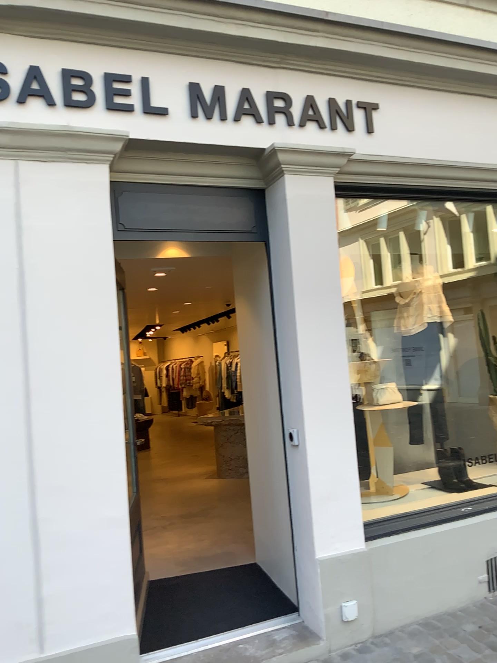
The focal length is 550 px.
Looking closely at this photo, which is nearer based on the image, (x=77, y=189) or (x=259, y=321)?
(x=77, y=189)

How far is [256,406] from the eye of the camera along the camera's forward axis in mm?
3561

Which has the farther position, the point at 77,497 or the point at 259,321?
the point at 259,321

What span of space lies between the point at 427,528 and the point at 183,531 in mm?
2309

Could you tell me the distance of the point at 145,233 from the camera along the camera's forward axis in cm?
297

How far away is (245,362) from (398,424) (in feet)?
4.12

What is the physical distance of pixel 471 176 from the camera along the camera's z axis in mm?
3537

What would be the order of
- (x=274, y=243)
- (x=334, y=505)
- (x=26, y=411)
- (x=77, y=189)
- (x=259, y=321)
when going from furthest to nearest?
(x=259, y=321)
(x=274, y=243)
(x=334, y=505)
(x=77, y=189)
(x=26, y=411)

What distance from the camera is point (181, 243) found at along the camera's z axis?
125 inches

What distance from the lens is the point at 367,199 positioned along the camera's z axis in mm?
3422

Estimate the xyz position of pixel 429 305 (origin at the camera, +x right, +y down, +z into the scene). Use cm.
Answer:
(130, -17, 397)

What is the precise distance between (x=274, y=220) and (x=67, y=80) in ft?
4.18

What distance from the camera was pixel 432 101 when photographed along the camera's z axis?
3.44 meters

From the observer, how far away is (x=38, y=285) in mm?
2488

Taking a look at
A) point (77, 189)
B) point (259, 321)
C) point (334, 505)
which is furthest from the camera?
point (259, 321)

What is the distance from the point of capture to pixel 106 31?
2.64 m

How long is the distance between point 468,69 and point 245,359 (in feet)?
7.38

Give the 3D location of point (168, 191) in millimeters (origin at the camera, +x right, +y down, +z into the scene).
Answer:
(-442, -749, 2996)

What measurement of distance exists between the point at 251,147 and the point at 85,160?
2.84 ft

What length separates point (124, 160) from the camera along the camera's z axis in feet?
9.36

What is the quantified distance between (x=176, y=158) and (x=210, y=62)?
520 mm

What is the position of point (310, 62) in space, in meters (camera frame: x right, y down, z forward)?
(0.34, -1.49, 3.07)
